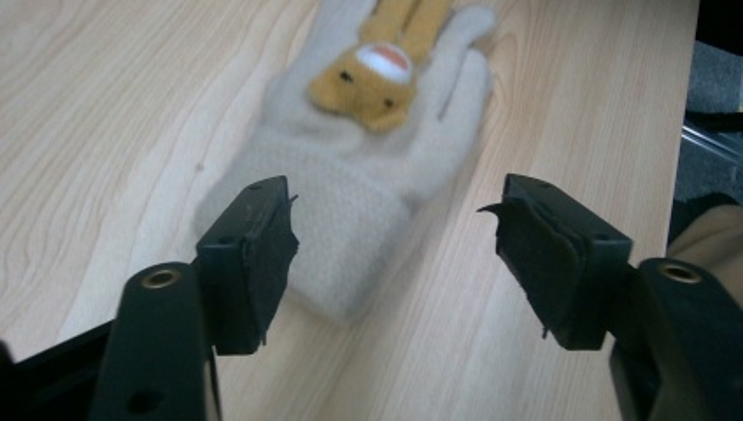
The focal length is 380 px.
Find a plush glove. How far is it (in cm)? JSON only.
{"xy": [365, 176], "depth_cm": 15.8}
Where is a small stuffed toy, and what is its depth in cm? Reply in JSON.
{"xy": [361, 88], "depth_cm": 14.7}
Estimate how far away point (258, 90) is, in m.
0.202
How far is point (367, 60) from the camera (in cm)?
14.6
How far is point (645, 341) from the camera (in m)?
0.066
